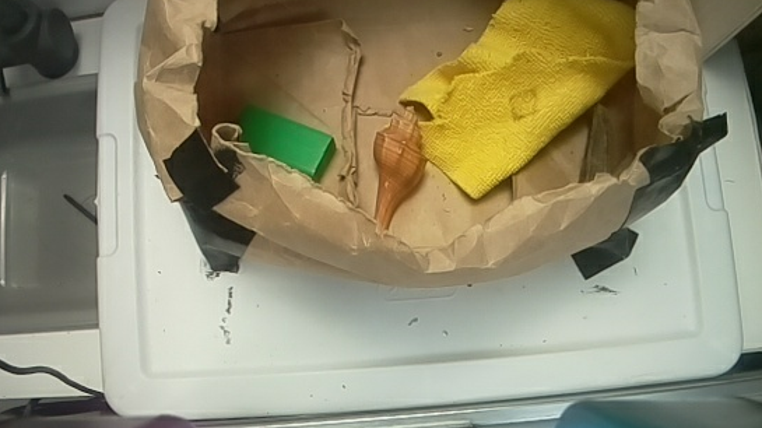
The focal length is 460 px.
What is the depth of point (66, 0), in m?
0.327
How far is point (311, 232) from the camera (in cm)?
17.3
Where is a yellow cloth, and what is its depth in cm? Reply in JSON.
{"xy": [526, 87], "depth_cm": 28.0}
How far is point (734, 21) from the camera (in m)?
0.261
